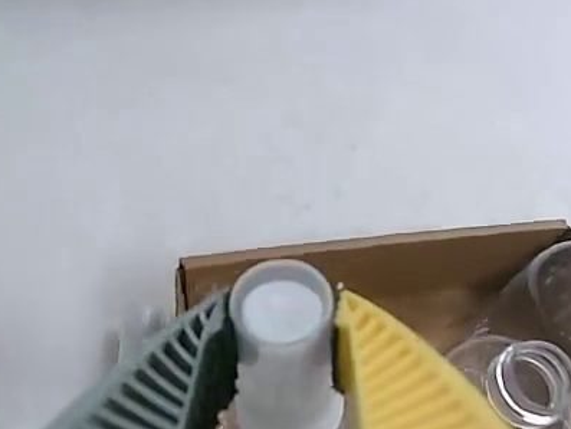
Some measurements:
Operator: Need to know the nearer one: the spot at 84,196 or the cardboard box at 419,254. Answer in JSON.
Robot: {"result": "cardboard box at 419,254"}
